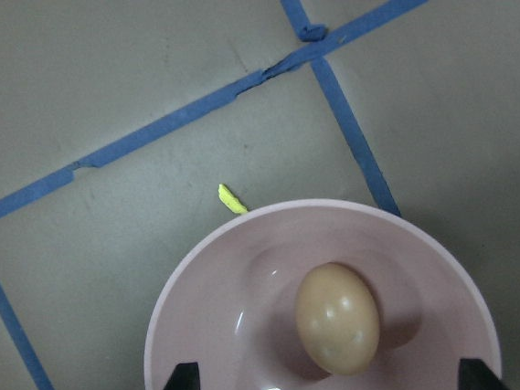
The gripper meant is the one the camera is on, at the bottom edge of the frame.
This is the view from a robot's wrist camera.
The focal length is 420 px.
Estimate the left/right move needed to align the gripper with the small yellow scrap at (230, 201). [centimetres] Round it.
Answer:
left: 4
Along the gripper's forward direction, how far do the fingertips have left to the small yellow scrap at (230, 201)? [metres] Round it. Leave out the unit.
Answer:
0.06
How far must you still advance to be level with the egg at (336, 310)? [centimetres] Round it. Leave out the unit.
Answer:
4
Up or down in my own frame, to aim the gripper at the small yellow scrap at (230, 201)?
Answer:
up
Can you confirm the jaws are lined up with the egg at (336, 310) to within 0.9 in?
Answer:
yes
